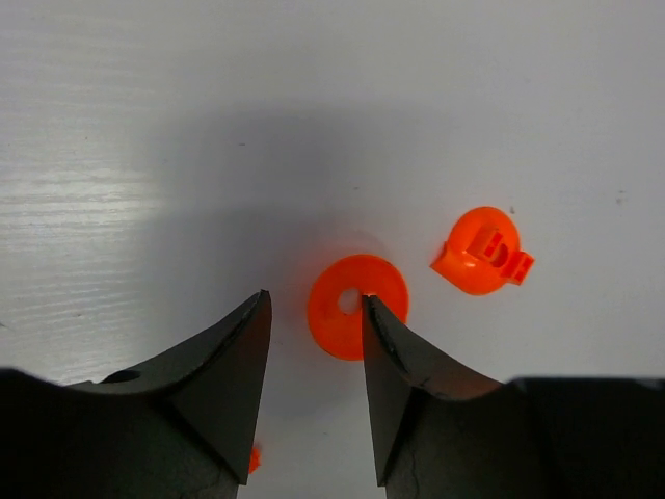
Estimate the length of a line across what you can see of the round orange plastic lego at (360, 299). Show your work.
Real span ~ 4.9 cm
Endpoints: (315, 338), (396, 269)
Span in pixels = sqrt((396 - 315)**2 + (338 - 269)**2) = 106 px
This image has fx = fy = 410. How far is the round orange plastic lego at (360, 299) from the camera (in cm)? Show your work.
Depth = focal length * real span / span in pixels = 410 * 4.9 / 106 = 19.0 cm
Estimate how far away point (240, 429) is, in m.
0.105
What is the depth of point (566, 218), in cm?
23.2
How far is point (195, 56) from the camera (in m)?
0.157
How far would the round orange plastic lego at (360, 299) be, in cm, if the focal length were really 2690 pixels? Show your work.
Depth = focal length * real span / span in pixels = 2690 * 4.9 / 106 = 124.3 cm
